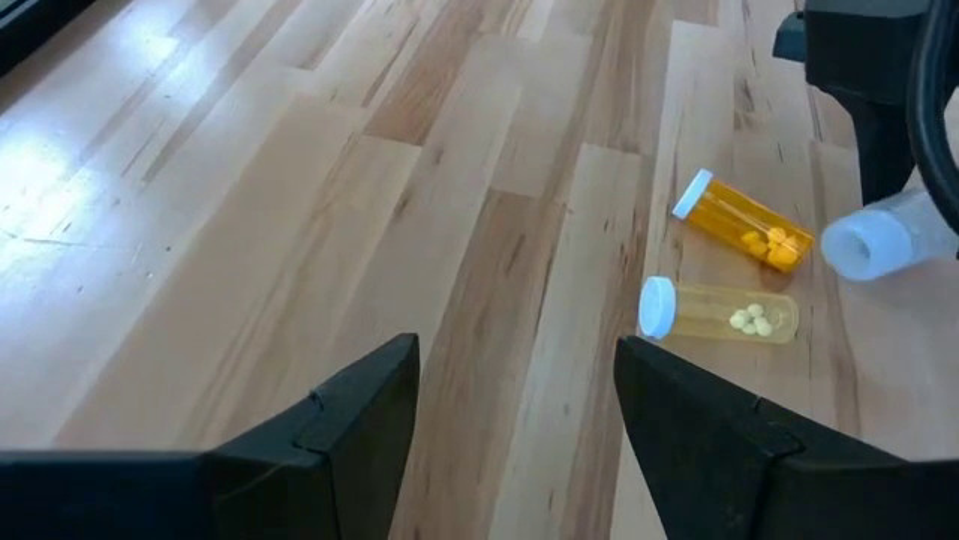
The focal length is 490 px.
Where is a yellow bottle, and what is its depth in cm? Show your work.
Location: (719, 314)
Edges: (640, 306), (798, 314)
Span in the image = sqrt((798 - 640)^2 + (314 - 306)^2) = 158 px
Actual span ≈ 7.5 cm
Distance from the camera = focal length * actual span / span in the image = 490 * 7.5 / 158 = 23.3 cm
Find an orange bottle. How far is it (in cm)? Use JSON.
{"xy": [745, 230], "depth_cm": 24.0}
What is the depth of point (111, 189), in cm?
25.9
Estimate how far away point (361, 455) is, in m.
0.068
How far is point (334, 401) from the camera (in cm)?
7.2
